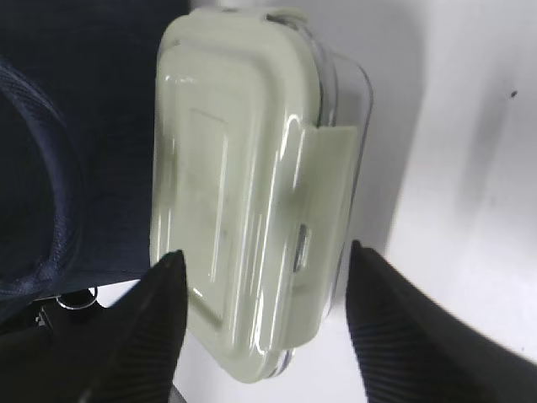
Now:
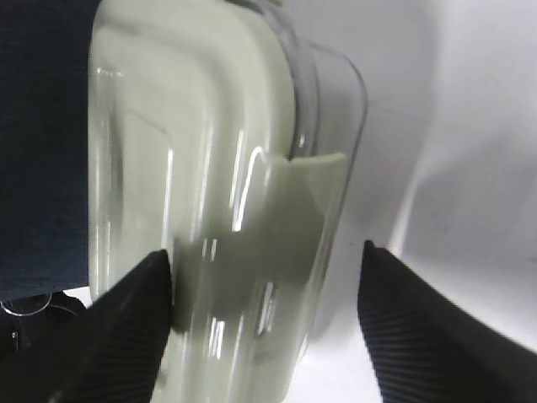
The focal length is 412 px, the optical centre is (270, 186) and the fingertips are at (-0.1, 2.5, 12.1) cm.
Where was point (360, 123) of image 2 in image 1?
[368, 112]
